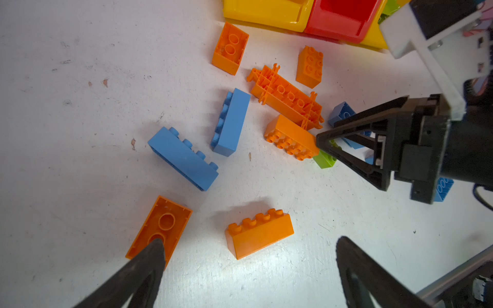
Q1. Tell me whether the orange brick at [259, 234] sits left of the fingers. Answer yes or no.
A1. No

Q2. Along the approach axis only, how far from the fingertips to the orange brick at [259, 234] in m?
A2. About 0.053 metres

